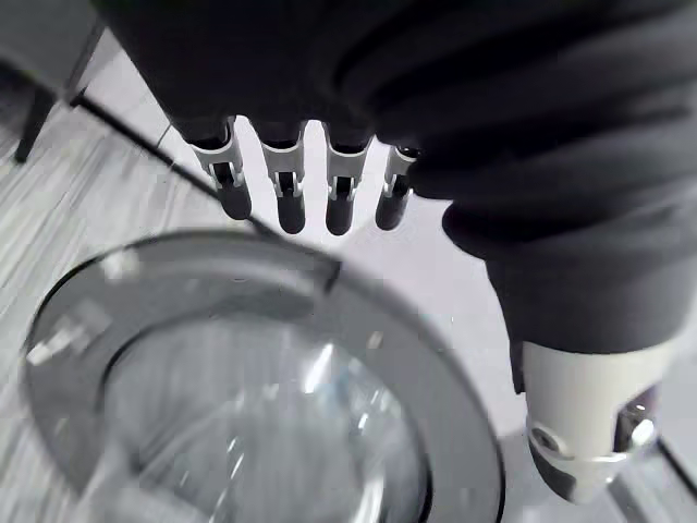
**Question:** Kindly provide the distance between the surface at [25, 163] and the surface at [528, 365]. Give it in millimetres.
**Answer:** 1084 mm

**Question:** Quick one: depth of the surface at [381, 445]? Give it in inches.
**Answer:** 11.4 in

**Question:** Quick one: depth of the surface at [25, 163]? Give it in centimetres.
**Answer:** 75.3 cm

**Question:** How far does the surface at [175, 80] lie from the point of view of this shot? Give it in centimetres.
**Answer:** 6.9 cm

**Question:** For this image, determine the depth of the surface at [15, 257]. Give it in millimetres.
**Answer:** 635 mm

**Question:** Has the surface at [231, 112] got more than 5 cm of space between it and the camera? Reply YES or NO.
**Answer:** YES

